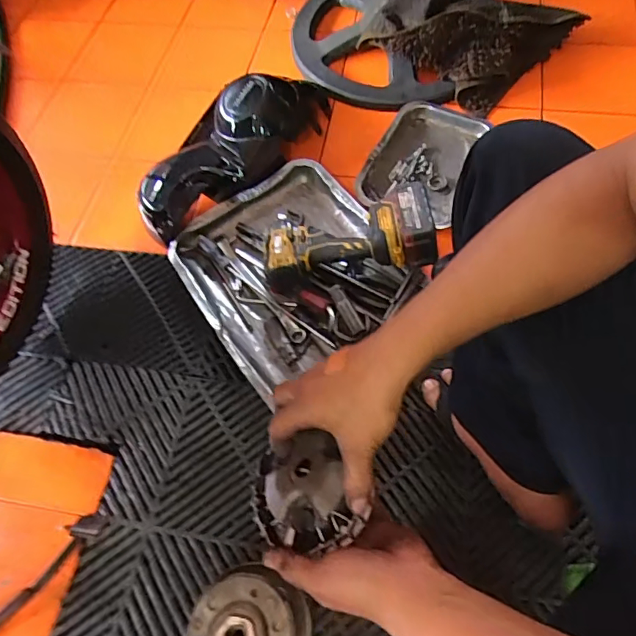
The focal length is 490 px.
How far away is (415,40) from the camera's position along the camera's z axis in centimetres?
84.6

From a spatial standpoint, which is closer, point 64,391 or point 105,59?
point 64,391

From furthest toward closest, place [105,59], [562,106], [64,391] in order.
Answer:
1. [105,59]
2. [562,106]
3. [64,391]

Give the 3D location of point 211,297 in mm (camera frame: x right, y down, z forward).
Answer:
(-163, -35, 784)

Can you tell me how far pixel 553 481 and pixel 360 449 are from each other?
0.28 meters

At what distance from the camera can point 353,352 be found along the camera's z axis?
380 millimetres

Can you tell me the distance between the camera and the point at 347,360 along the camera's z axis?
0.38 m

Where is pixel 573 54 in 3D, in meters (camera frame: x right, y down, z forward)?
(0.514, -0.530, 0.910)

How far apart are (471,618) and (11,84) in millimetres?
1397

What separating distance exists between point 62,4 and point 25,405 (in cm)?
112.3

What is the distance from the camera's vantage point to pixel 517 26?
2.774 ft

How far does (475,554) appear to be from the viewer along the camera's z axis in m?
0.61

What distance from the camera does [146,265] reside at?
2.793 ft

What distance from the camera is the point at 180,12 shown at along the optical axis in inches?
47.47

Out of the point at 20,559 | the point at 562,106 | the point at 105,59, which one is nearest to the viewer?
the point at 20,559

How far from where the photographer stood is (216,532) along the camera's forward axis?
667 millimetres

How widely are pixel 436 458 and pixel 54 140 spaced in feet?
3.43

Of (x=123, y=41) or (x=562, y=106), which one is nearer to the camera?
(x=562, y=106)

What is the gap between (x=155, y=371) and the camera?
2.501 ft

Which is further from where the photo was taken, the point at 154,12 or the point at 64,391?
the point at 154,12

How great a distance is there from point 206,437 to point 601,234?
0.57 metres

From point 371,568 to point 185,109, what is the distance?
3.493 ft

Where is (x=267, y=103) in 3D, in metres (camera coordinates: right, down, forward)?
(-0.088, -0.389, 0.875)
